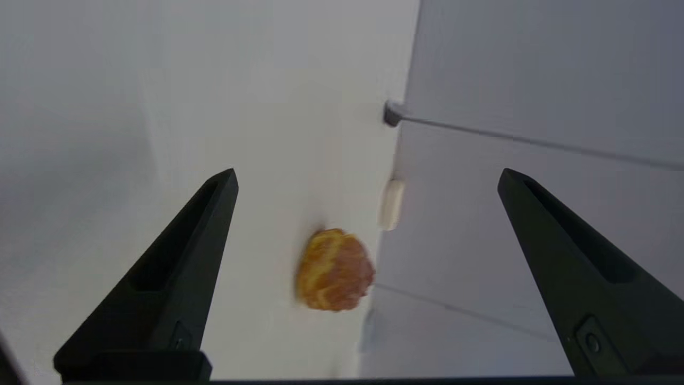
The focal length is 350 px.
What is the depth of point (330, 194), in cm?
30.8
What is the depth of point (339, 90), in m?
0.27
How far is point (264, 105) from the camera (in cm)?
17.5
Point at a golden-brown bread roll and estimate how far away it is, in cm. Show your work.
Location: (335, 270)
Opposite edges: (322, 310), (349, 233)
Span in pixels = √((349 - 322)² + (310 - 233)²) = 82 px
Physical span ≈ 6.9 cm
Distance = focal length · physical span / span in pixels = 350 · 6.9 / 82 = 29.5 cm
